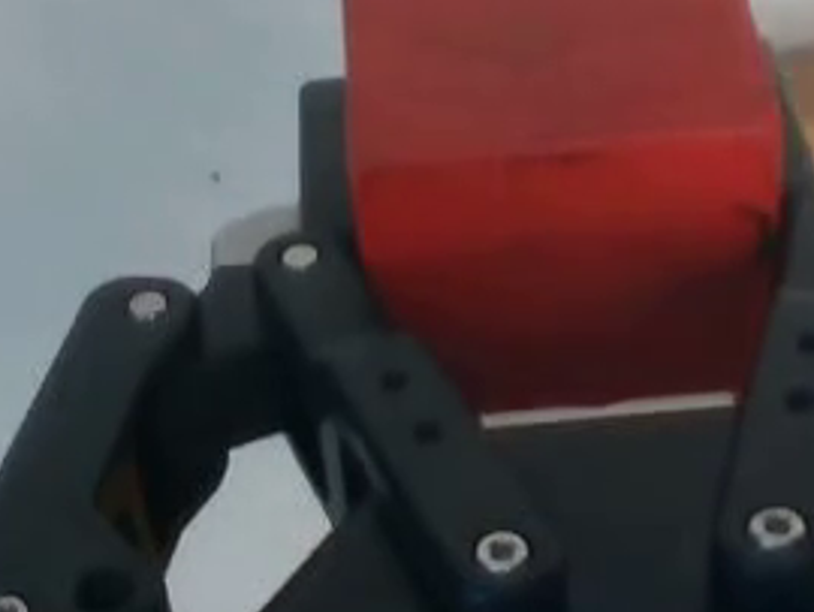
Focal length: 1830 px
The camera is 0.33 metres above the work surface.
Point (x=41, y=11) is 0.00 metres above the work surface.
